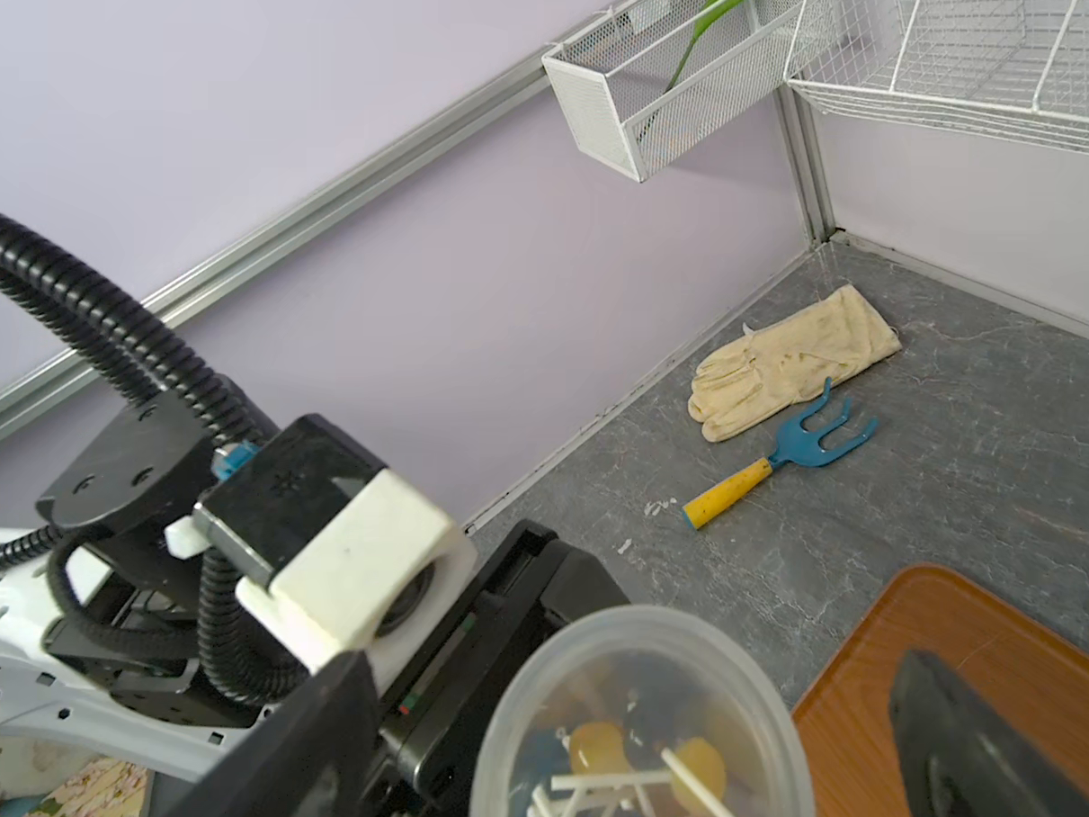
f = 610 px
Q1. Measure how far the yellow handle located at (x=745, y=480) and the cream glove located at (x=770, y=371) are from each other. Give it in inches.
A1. The distance is about 5.9 inches.

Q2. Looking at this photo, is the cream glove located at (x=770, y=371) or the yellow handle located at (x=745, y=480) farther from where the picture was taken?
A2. The cream glove is farther.

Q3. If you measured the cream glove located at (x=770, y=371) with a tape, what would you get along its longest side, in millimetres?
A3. About 245 millimetres, I think.

